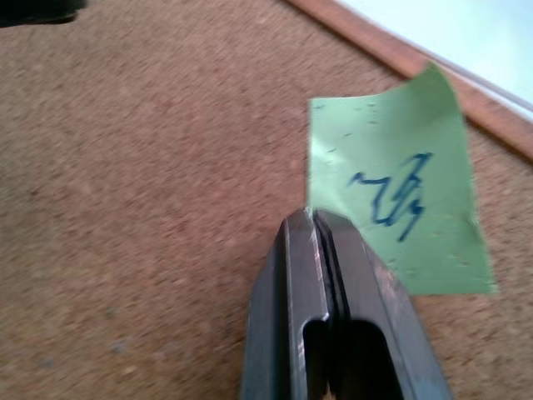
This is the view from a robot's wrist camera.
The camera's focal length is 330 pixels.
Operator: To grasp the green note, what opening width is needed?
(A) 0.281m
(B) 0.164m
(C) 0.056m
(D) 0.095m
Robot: C
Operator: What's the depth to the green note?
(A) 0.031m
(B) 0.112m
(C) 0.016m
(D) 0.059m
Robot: B
